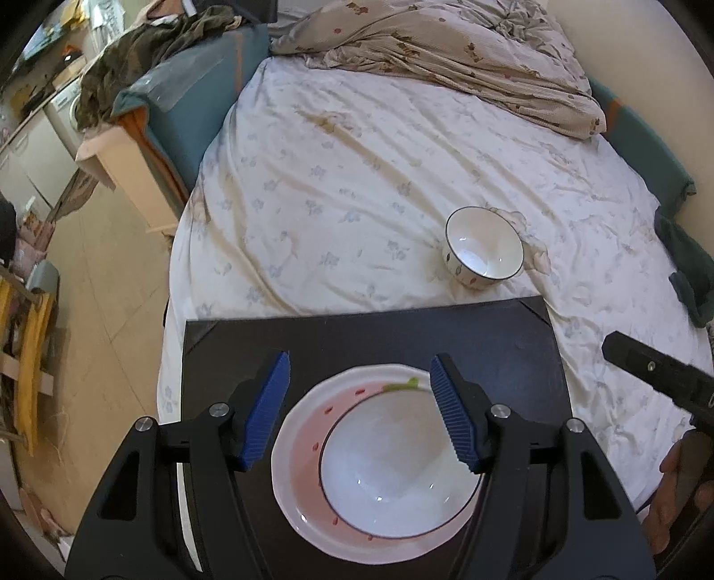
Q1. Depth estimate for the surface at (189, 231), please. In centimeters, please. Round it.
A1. Around 35 cm

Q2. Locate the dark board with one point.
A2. (357, 339)

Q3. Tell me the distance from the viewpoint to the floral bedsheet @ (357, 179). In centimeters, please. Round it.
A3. Around 42 cm

